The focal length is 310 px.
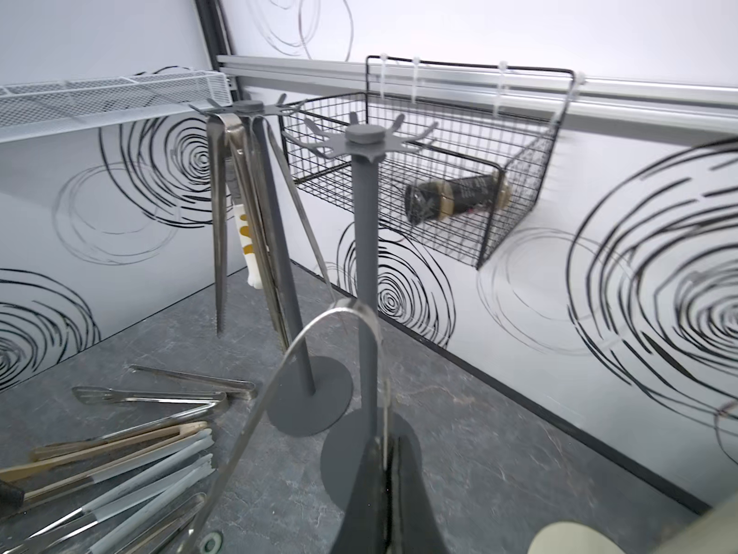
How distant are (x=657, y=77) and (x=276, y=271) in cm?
39.1

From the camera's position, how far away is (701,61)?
239mm

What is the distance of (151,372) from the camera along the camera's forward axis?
57.1cm

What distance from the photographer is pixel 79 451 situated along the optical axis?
44.6 cm

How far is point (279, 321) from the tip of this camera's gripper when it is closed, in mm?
279

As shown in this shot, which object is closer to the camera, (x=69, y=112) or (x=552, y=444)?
(x=552, y=444)

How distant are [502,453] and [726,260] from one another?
33.5cm

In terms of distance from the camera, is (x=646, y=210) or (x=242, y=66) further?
(x=242, y=66)

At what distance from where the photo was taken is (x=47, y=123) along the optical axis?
502 mm

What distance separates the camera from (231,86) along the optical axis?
68.5cm

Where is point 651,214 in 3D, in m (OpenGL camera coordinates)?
(0.302, 0.062, -0.313)

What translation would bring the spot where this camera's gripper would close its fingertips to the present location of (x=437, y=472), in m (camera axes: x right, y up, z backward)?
(0.089, -0.200, -0.326)

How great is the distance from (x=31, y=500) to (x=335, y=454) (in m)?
0.37

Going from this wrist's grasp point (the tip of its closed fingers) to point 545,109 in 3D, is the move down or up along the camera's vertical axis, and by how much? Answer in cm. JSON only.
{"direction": "up", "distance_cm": 20.9}

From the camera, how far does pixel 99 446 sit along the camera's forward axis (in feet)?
1.48

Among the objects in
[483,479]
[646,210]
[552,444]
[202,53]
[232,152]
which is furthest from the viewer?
[202,53]

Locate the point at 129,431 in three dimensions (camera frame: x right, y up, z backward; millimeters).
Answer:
(-344, -208, -467)

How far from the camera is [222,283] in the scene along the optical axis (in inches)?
13.97

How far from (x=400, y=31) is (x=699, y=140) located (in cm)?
35.2

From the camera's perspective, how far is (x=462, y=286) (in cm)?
53.0

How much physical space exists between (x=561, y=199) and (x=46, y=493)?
722 millimetres

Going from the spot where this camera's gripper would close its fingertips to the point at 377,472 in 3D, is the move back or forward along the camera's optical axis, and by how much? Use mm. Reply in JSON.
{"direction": "back", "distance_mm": 19}

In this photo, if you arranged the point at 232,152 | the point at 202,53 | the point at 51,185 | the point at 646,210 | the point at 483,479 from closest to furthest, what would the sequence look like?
1. the point at 232,152
2. the point at 646,210
3. the point at 483,479
4. the point at 51,185
5. the point at 202,53

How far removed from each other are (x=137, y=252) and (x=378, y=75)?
2.018 ft

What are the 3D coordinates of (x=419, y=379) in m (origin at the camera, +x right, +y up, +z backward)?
(0.089, -0.167, -0.536)

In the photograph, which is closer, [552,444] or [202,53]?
[552,444]

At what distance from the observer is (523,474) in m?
0.41
